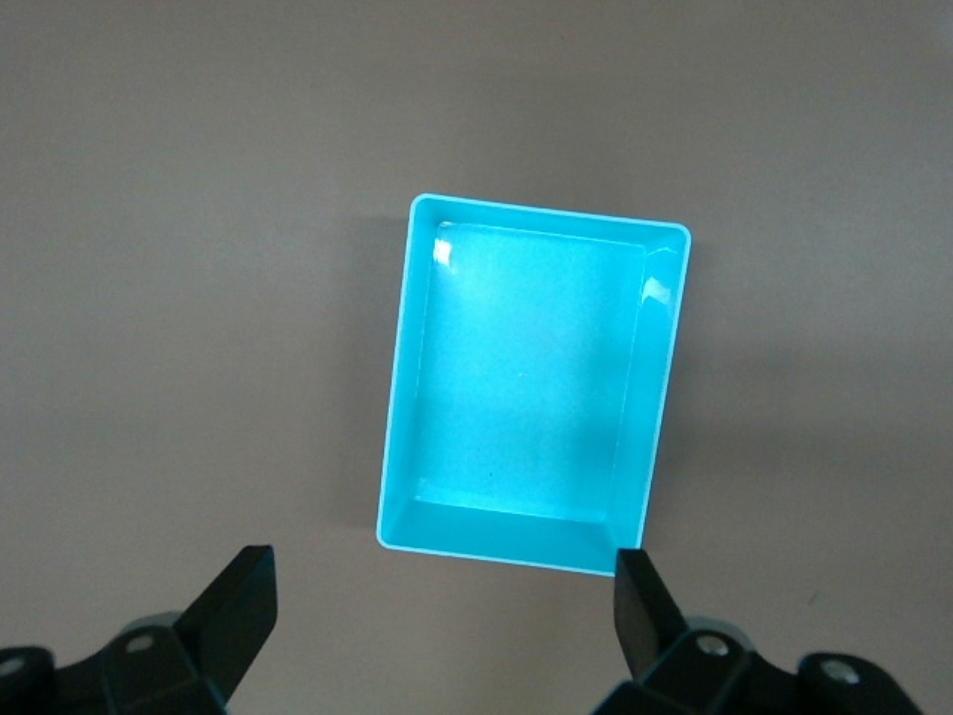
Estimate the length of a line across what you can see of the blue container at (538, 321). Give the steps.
Real size ~ 32.4 cm
Edge pixels: (509, 561), (551, 211)
Apparent size = sqrt((551 - 509)**2 + (561 - 211)**2) = 353 px
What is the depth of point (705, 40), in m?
0.566
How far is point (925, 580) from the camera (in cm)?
62.9
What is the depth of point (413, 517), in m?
0.593
